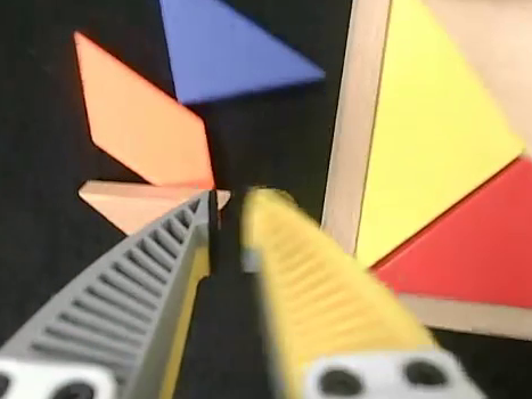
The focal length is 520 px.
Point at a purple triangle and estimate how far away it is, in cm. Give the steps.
Location: (223, 57)
Edges: (180, 102), (240, 14)
Size in pixels = √((240 - 180)² + (102 - 14)²) = 107 px
Real size ≈ 3.3 cm
Distance from the camera = focal length · real size / size in pixels = 520 · 3.3 / 107 = 16.0 cm
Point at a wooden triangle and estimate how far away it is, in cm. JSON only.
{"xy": [509, 245], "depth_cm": 16.3}
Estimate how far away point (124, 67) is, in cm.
15.9
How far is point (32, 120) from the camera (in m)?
0.165
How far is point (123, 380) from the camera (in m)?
0.074
